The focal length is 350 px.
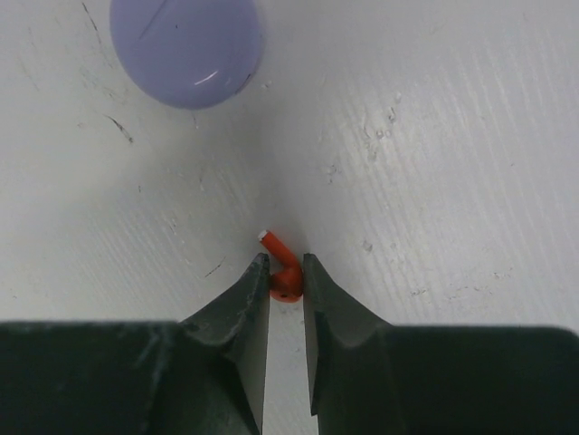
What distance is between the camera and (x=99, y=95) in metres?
0.137

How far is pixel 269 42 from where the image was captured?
0.130 meters

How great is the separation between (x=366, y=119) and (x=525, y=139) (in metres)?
0.062

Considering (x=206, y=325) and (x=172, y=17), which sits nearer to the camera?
(x=206, y=325)

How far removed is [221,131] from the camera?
139 mm

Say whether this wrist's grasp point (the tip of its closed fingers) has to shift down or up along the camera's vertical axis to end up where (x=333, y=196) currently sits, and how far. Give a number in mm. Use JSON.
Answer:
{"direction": "up", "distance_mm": 27}

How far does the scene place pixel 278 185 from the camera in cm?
14.4

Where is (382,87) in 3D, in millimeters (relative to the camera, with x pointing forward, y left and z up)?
(133, -35, 50)

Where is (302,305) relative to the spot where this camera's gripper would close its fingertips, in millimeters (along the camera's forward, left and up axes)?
(9, -7, -21)

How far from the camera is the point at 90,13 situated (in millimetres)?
129

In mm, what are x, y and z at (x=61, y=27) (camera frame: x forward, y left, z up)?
(131, 86, 72)

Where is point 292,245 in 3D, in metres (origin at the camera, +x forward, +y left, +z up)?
(0.151, -0.001, -0.011)

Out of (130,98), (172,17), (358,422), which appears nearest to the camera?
(358,422)

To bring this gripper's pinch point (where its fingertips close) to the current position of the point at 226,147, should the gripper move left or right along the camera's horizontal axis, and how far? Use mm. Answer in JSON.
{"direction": "left", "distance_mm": 24}

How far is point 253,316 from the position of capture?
0.282 ft

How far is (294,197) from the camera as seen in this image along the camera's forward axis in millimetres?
145

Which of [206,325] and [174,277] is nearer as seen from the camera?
[206,325]

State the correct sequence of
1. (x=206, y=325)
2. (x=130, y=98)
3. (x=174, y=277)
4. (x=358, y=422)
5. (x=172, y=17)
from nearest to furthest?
(x=358, y=422), (x=206, y=325), (x=172, y=17), (x=130, y=98), (x=174, y=277)

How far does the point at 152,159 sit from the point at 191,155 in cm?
1.6

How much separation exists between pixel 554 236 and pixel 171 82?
16.2 cm

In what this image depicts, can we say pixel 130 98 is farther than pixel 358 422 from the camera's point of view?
Yes

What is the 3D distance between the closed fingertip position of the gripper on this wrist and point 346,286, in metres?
0.029

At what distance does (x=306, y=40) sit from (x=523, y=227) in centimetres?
11.6

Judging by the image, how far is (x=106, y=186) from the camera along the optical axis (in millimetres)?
147

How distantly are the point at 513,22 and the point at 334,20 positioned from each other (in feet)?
0.210

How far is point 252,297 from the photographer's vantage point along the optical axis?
96 mm

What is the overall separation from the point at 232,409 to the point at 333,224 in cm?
9.6
